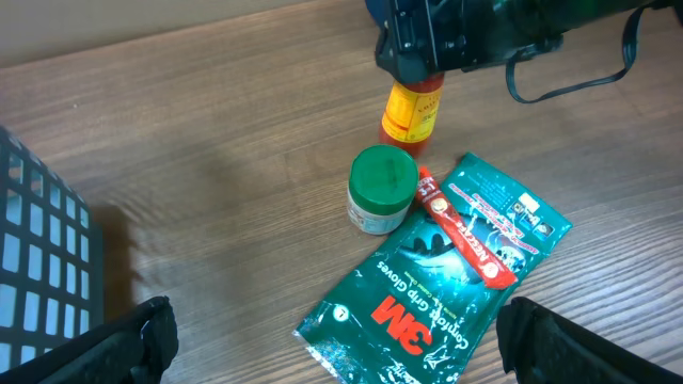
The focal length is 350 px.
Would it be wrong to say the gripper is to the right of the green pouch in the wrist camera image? Yes.
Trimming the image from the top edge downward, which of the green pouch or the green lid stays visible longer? The green pouch.
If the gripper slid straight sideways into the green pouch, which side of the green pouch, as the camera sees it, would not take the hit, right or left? Right.
